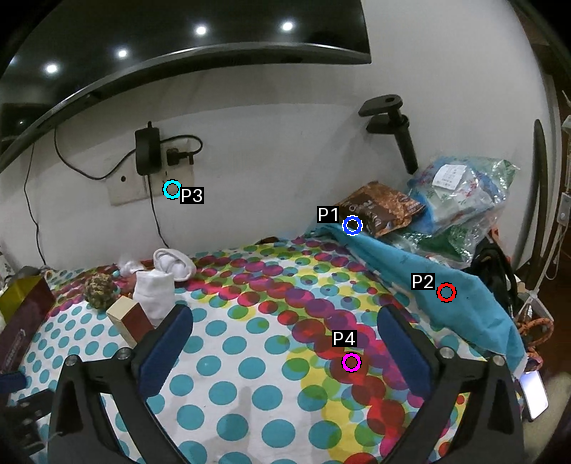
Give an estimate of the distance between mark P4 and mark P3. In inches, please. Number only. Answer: 13.7
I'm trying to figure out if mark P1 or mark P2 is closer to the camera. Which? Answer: mark P2
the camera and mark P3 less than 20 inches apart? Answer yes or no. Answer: yes
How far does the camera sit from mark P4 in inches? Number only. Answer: 6.6
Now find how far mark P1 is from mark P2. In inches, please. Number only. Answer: 7.7
